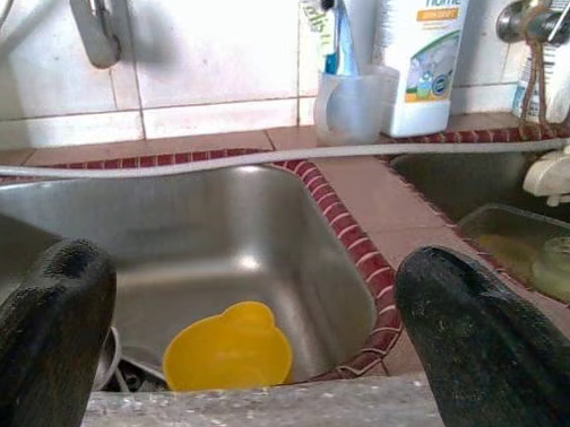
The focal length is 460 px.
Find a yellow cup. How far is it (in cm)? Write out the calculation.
Pixel: (227, 348)
Edge pixels: (165, 349), (288, 342)
Size in pixels = √((288 − 165)² + (349 − 342)²) = 123 px
Real size ≈ 10.5 cm
Depth = focal length × real size / size in pixels = 460 × 10.5 / 123 = 39.3 cm
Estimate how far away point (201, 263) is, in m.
0.54
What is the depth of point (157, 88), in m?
0.53
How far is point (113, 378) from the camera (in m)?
0.42
